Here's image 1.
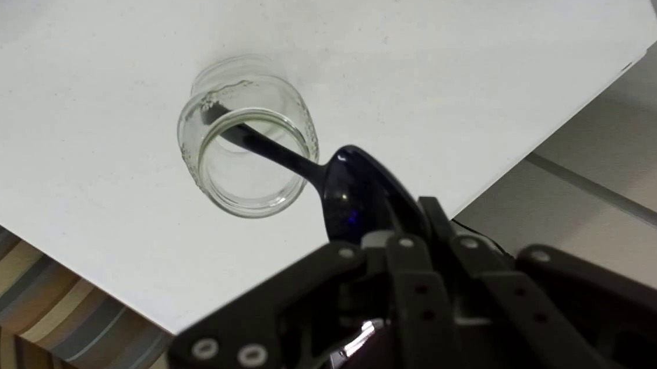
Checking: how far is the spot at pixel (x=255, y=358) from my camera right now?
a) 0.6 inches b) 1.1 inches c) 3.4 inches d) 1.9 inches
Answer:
c
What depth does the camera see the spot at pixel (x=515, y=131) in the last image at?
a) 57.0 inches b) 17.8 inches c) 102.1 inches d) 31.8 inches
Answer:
b
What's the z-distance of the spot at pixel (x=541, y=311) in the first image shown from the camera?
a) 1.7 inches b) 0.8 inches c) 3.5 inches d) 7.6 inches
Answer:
c
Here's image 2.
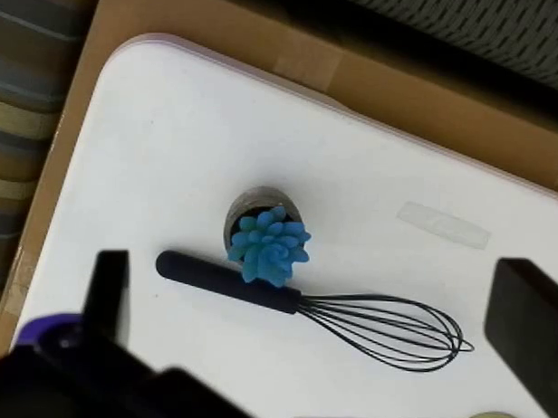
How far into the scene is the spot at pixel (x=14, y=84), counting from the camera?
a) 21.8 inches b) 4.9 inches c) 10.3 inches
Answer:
a
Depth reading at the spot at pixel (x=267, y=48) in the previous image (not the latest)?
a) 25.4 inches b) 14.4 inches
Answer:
b
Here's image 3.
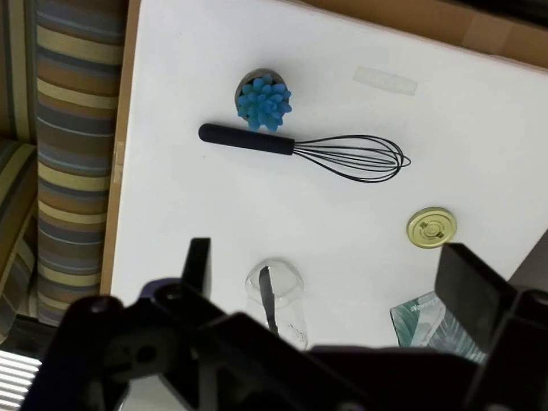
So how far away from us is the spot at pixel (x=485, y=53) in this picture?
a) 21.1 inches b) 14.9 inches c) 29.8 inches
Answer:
a
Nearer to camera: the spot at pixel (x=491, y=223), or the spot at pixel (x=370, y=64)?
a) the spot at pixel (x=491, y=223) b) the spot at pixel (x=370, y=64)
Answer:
b
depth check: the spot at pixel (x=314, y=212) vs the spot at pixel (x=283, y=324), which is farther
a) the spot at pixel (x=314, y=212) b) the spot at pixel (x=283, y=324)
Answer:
a
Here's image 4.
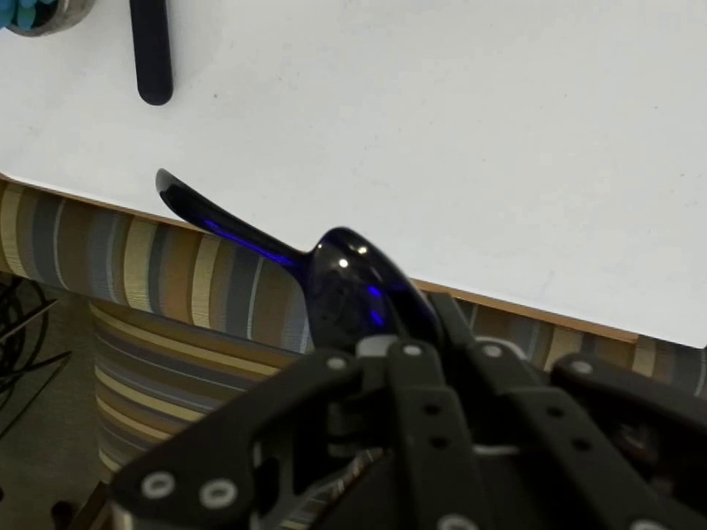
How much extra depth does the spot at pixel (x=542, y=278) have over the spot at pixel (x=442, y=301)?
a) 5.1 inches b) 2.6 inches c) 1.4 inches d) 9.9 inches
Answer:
d
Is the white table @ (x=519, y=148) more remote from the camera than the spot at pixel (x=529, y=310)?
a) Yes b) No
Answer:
b
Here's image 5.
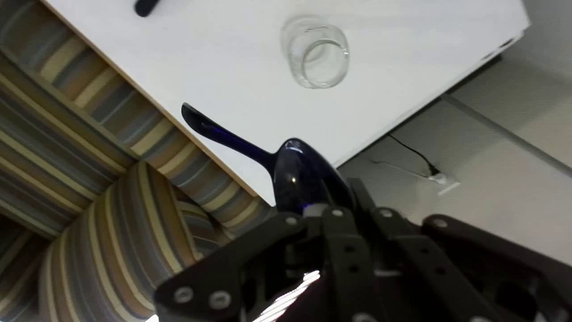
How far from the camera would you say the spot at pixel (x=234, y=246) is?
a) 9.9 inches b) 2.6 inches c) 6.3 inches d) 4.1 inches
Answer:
d
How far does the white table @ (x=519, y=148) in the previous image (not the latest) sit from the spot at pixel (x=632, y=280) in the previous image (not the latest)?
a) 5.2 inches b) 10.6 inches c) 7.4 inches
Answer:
a
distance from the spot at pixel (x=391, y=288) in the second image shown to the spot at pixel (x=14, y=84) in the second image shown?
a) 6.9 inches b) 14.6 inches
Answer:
b
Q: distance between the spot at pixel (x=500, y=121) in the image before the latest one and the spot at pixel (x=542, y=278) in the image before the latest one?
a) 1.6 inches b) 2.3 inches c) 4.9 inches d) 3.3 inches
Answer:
c
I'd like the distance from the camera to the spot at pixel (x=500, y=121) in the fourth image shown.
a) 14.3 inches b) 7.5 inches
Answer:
a
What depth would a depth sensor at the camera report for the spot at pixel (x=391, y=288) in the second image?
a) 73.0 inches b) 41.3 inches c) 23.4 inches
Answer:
c
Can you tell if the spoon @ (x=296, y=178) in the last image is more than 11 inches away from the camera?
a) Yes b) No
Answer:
b
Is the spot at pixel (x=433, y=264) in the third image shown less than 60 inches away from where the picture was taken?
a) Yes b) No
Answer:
a
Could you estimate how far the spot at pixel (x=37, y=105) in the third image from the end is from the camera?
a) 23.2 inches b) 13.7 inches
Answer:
a
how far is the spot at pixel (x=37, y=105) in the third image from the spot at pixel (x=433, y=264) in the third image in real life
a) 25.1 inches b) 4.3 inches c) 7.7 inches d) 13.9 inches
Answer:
a
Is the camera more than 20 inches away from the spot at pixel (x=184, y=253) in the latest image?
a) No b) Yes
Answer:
b
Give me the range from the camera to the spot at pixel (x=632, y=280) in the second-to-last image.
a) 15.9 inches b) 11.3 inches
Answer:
a
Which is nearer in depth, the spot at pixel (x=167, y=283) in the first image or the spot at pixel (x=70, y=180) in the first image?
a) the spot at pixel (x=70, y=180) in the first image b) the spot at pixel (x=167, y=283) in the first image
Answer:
a
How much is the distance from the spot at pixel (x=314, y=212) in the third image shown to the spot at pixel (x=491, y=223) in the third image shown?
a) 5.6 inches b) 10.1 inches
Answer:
b
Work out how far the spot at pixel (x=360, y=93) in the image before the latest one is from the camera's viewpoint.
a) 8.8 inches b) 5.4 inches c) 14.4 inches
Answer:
c
